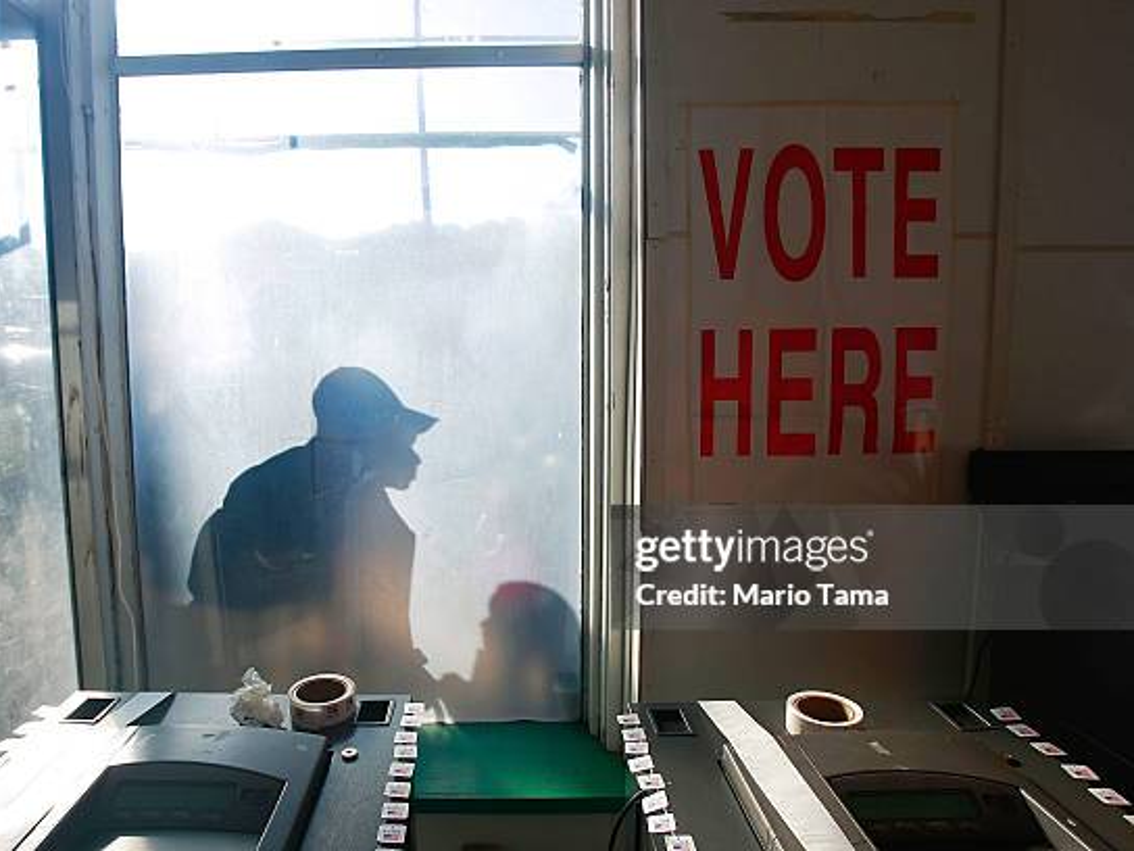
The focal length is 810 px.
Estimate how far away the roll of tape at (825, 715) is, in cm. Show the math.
Edge pixels: (784, 719), (863, 709)
Physical size ≈ 11.1 cm
Size in pixels = √((863 - 784)² + (719 - 709)²) = 80 px
Depth = focal length · physical size / size in pixels = 810 · 11.1 / 80 = 112.4 cm
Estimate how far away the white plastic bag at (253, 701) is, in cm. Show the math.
Edge pixels: (254, 668), (254, 726)
Physical size ≈ 8.2 cm
Size in pixels = 726 - 668 = 58 px
Depth = focal length · physical size / size in pixels = 810 · 8.2 / 58 = 114.5 cm
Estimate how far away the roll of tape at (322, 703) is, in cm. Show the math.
Edge pixels: (288, 701), (357, 701)
Physical size ≈ 9.8 cm
Size in pixels = 357 - 288 = 69 px
Depth = focal length · physical size / size in pixels = 810 · 9.8 / 69 = 115.0 cm
